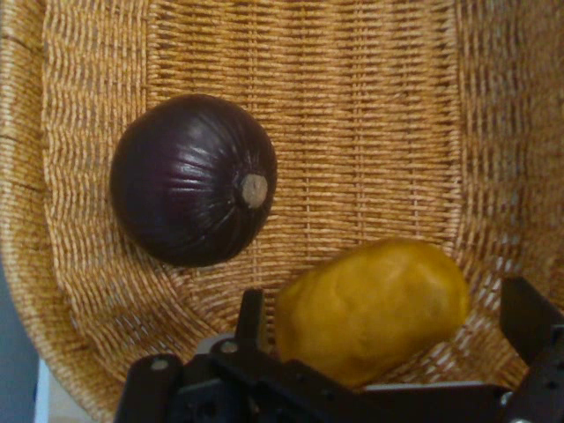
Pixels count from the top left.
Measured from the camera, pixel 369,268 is 23.8 cm away.
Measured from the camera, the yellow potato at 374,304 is 23.2 cm away.
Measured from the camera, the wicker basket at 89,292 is 26.7 cm away.
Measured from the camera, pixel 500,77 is 27.7 cm away.
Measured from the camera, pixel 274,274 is 29.0 cm away.
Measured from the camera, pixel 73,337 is 24.5 cm away.
